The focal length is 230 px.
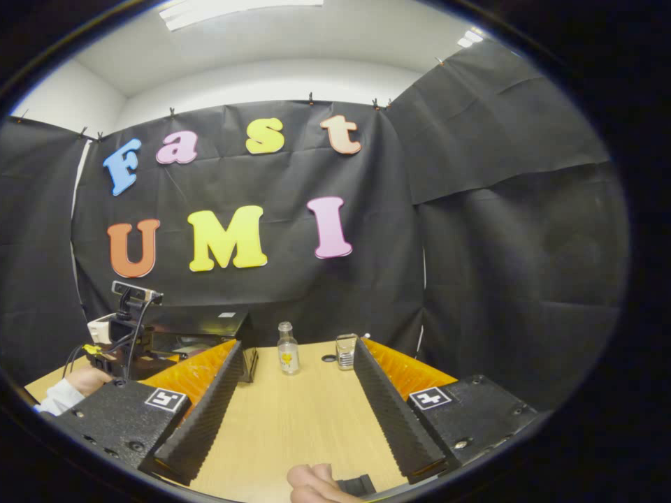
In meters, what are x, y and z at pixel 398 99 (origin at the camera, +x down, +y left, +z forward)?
(-0.971, -0.418, 0.960)

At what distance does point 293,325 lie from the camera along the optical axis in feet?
3.026

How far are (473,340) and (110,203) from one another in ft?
6.023

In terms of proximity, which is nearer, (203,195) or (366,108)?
(203,195)

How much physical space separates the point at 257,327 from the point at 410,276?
763mm

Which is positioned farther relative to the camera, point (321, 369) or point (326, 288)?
point (326, 288)

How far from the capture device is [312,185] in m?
0.998

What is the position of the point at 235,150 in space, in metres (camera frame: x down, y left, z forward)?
(-0.571, 0.461, 0.915)

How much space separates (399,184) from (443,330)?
83.1 centimetres

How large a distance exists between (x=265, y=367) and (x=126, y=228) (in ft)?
3.122

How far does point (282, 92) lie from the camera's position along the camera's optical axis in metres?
1.011

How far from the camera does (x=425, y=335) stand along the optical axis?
1.035 meters

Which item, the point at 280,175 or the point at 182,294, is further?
the point at 280,175

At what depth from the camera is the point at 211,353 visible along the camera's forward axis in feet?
0.350

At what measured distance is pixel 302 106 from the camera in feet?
3.321

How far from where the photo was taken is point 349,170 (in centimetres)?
103.8

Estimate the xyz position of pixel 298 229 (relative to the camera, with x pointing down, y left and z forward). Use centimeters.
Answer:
(-10.9, 16.1, 96.3)

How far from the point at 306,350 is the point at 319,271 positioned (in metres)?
0.382

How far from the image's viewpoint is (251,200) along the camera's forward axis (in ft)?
3.083

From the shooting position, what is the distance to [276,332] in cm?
89.5

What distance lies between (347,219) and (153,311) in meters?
0.997

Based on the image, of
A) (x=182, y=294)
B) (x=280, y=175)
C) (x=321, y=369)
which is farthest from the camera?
(x=280, y=175)

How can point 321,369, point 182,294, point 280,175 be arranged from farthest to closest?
point 280,175, point 182,294, point 321,369
